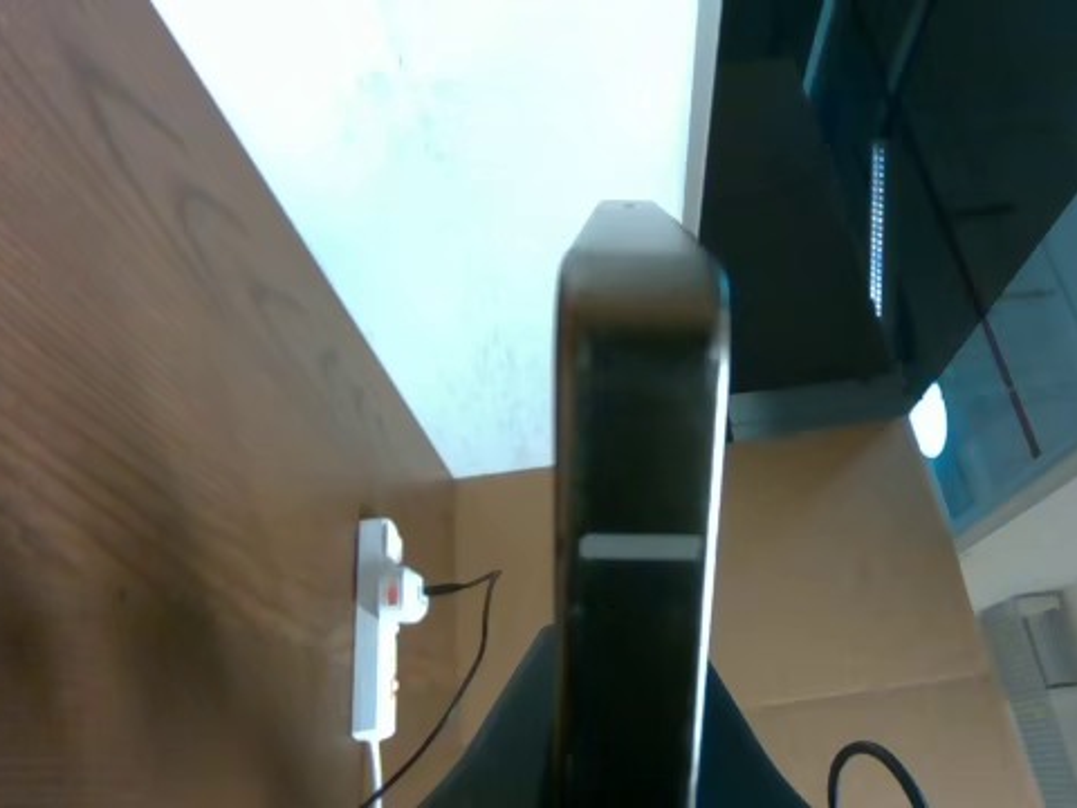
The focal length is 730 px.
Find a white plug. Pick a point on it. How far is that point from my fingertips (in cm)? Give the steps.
Where the fingertips would meet: at (613, 662), depth ≈ 9.5 cm
White plug: at (393, 604), depth ≈ 68.5 cm
Forward = object depth − fingertip depth = 68.5 − 9.5 = 59.0 cm
Right of the fingertips ≈ -21.2 cm
Down from the fingertips ≈ 15.5 cm
Straight-line distance = √(forward² + right² + down²) = √(59.0² + (-21.2)² + 15.5²) = 64.6 cm
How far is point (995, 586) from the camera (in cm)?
286.7
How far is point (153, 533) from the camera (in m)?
0.401
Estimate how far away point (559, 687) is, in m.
0.062
